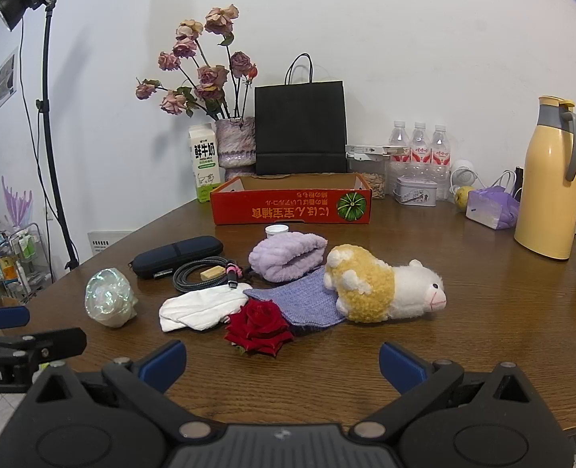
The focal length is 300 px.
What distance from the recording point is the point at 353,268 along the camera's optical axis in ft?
0.908

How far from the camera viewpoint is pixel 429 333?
0.852 feet

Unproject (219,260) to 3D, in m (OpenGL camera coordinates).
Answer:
(-0.098, -0.037, -0.418)

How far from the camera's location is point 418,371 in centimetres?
9.0

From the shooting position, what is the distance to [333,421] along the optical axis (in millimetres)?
177

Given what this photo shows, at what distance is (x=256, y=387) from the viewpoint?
0.694ft

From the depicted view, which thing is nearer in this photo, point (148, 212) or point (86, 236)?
point (148, 212)

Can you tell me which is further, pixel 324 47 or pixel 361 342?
pixel 324 47

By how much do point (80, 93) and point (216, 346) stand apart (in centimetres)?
139.1

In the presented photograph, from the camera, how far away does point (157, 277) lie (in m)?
0.397

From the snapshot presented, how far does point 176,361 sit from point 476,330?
0.941 feet

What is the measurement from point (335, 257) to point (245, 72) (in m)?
0.618

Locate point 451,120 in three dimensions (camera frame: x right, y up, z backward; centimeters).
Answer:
(48.2, 35.2, -74.6)

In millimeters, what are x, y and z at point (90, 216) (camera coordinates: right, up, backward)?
(-957, 117, -1226)

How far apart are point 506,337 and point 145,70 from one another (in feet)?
4.166

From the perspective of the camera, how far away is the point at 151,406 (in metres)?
0.057

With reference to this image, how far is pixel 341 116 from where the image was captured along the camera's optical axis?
0.726 m

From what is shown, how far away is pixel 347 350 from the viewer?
0.248 metres

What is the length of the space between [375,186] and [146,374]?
0.771 m

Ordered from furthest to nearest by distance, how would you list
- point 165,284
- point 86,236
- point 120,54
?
point 86,236 → point 120,54 → point 165,284

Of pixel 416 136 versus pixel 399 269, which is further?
pixel 416 136

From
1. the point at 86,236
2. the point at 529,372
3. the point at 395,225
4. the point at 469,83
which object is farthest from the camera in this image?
the point at 86,236

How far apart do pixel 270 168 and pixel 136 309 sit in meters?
0.591
